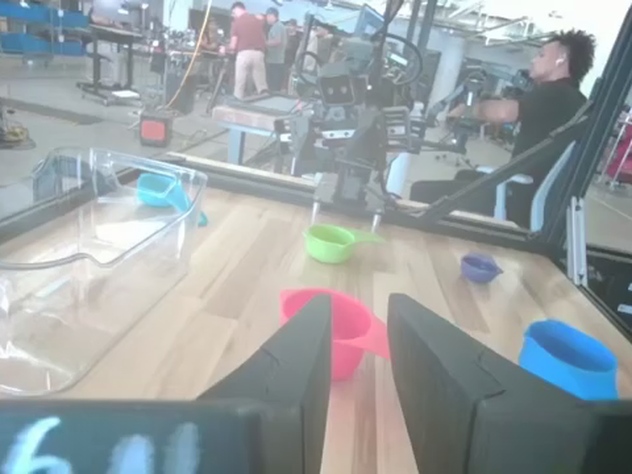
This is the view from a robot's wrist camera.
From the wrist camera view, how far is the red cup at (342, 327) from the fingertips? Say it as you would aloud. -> twenty-eight centimetres
